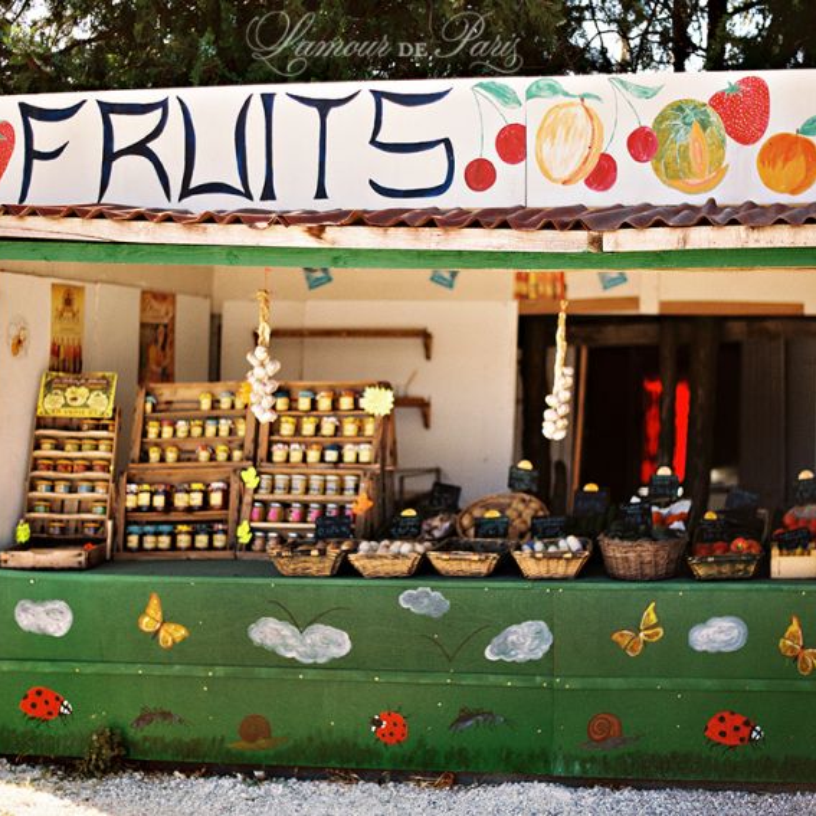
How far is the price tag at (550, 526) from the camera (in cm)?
752.7
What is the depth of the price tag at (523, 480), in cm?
801.6
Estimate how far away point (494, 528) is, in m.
7.77
